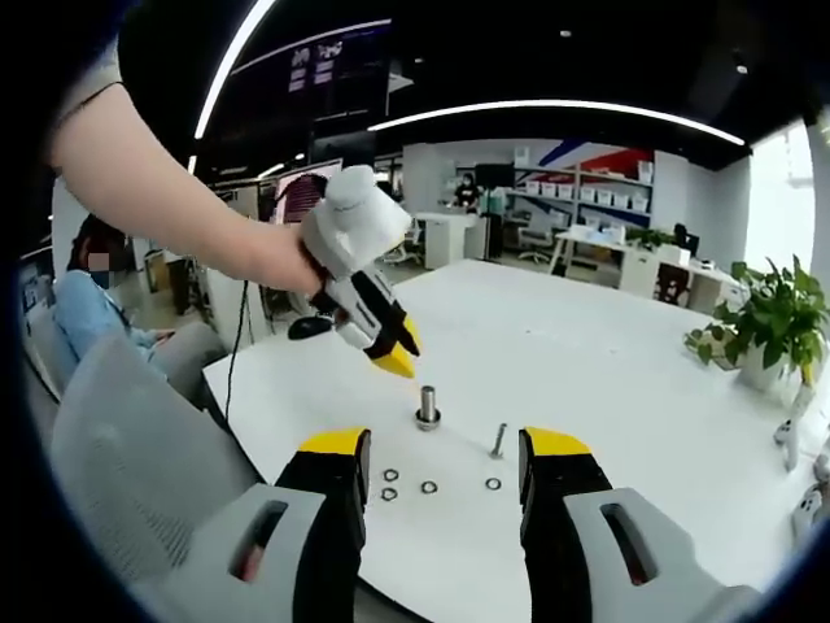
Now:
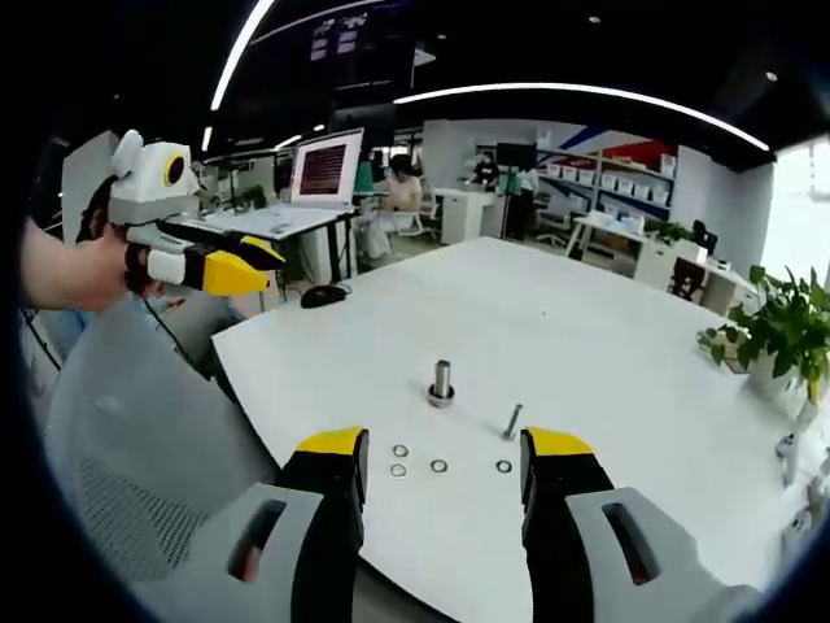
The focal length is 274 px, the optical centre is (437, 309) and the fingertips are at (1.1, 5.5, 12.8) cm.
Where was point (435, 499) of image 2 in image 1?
[427, 519]
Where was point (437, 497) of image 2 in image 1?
[429, 518]
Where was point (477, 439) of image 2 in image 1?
[466, 459]
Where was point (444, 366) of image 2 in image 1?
[429, 391]
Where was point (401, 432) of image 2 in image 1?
[391, 457]
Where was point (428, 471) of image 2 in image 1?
[419, 493]
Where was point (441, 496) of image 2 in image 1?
[433, 516]
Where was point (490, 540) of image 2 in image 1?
[484, 555]
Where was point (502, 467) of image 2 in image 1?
[491, 484]
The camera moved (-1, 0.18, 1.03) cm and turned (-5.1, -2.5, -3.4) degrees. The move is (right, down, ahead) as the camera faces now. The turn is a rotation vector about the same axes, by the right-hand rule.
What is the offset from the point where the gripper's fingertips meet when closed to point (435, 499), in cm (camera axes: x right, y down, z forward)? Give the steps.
Same point in image 1: (427, 519)
Lens distortion: too large to triangulate
Depth by eye ≈ 23.7 cm
Right of the camera ≈ -0.3 cm
Down from the camera ≈ 19.8 cm
From the fingertips = (right, down, depth) − fingertips = (-0.3, 19.8, 23.7) − (1.1, 5.5, 12.8) = (-1.4, 14.3, 10.9) cm
Is that point where the fingertips would close? no
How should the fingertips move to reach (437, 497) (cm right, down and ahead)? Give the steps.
Same point in image 1: (429, 518)
Lens distortion: too large to triangulate
Depth by eye ≈ 23.9 cm
Right of the camera ≈ 0.0 cm
Down from the camera ≈ 19.8 cm
From the fingertips = (right, down, depth) − fingertips = (0.0, 19.8, 23.9) − (1.1, 5.5, 12.8) = (-1.1, 14.3, 11.1) cm
Is that point where the fingertips would close? no
